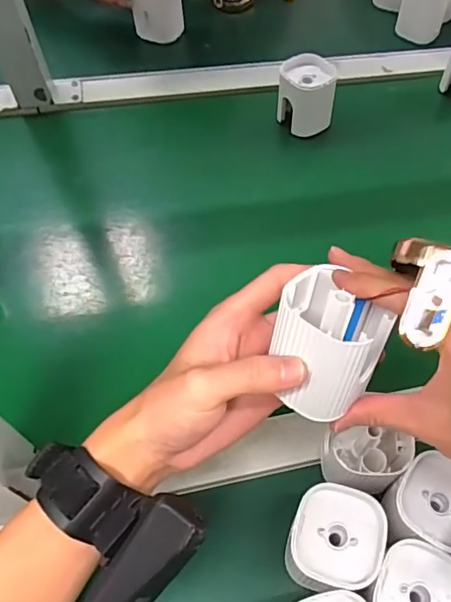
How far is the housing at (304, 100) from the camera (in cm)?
57.9
